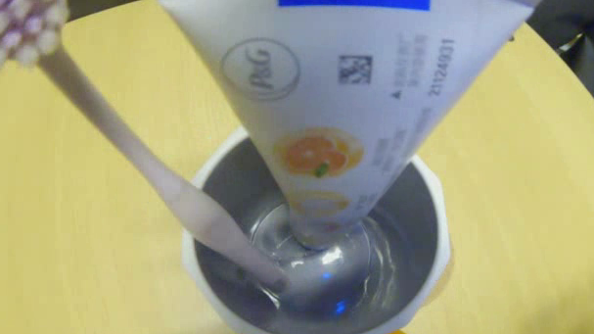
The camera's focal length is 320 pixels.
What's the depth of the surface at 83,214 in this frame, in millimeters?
209
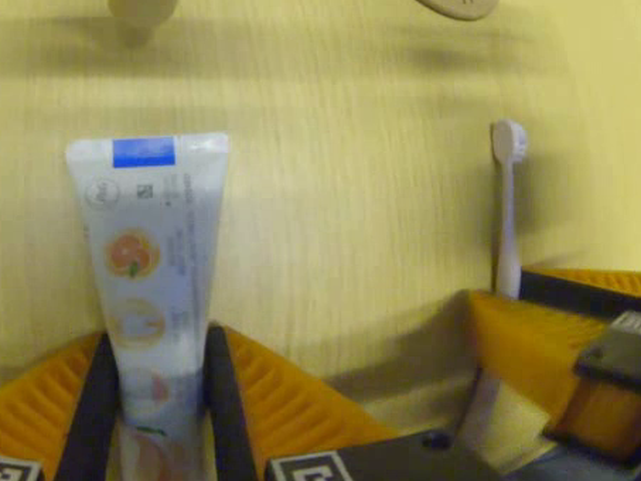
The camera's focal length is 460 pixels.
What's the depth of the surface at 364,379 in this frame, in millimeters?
187
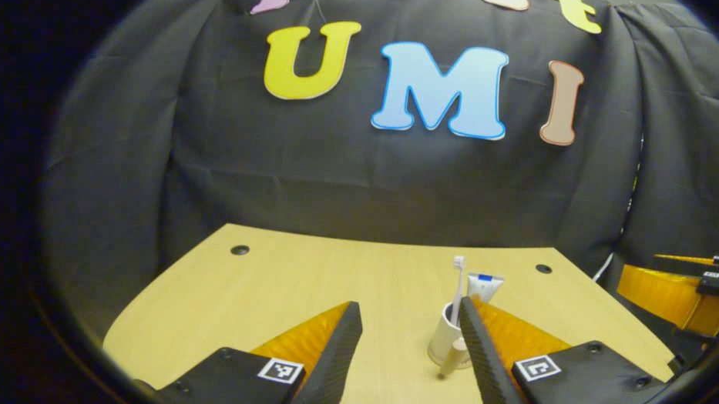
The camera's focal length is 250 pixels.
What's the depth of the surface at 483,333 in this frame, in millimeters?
89
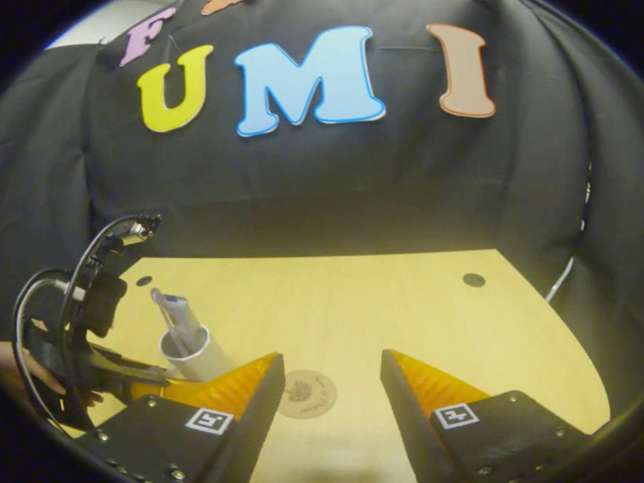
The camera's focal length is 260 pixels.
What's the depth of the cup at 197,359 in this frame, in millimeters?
240
